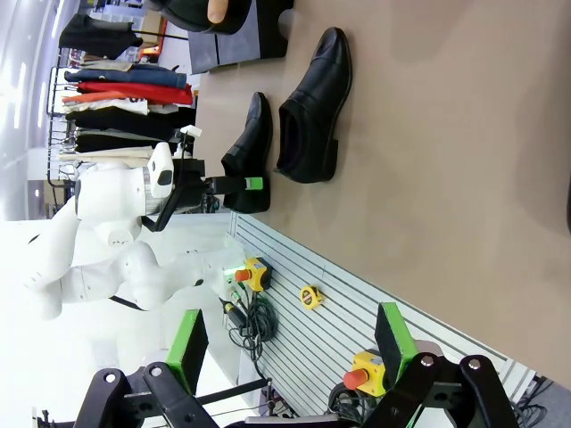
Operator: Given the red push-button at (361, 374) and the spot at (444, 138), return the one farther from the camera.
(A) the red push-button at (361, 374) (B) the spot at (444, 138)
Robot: (A) the red push-button at (361, 374)
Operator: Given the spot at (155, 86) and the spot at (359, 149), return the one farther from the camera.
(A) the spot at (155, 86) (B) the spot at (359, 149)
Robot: (A) the spot at (155, 86)
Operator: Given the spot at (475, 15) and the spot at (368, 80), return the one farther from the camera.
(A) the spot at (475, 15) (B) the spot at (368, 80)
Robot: (B) the spot at (368, 80)
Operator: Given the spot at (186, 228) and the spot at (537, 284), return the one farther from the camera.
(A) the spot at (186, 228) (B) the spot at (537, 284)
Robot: (A) the spot at (186, 228)
